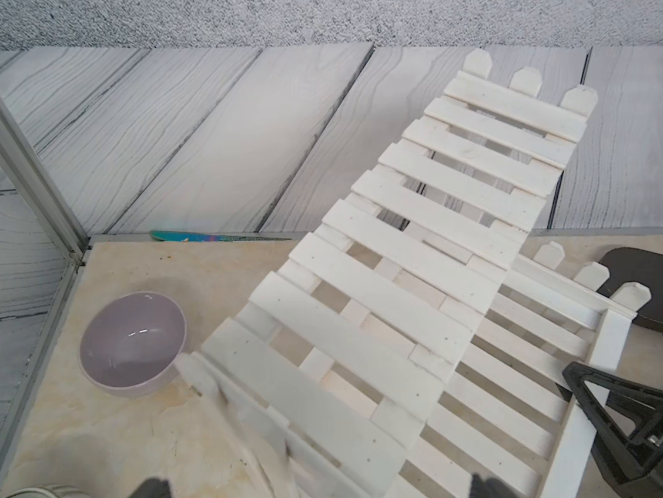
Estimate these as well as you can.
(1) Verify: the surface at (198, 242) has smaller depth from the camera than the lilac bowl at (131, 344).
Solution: no
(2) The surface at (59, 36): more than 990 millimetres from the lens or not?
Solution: no
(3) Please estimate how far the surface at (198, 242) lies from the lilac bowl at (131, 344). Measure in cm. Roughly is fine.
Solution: about 17 centimetres
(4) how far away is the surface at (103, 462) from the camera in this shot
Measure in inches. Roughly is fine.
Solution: about 15 inches
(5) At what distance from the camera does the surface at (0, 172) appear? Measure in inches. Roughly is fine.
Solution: about 18 inches
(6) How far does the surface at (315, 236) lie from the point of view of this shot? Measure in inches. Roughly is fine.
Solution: about 10 inches
